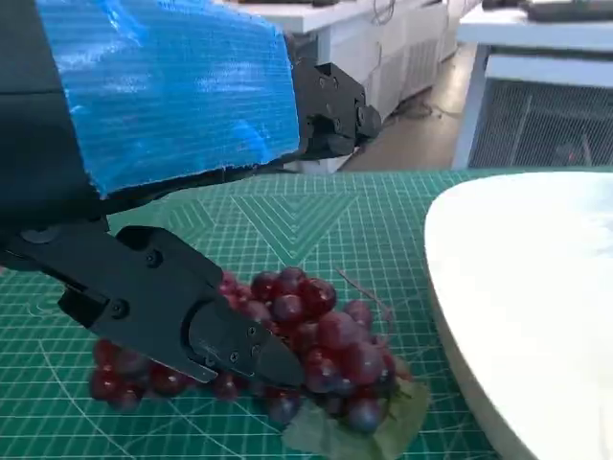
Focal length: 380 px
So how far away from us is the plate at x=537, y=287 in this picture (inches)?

The depth is 9.8 inches.

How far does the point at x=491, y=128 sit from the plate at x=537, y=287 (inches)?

Just about 54.0 inches.

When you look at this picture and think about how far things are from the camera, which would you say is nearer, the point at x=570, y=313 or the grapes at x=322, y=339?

The grapes at x=322, y=339 is closer to the camera.

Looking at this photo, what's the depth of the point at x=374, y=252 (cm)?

It's about 29.3 centimetres away.

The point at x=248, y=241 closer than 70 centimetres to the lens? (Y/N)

Y

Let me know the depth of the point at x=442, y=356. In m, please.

0.217 metres from the camera.

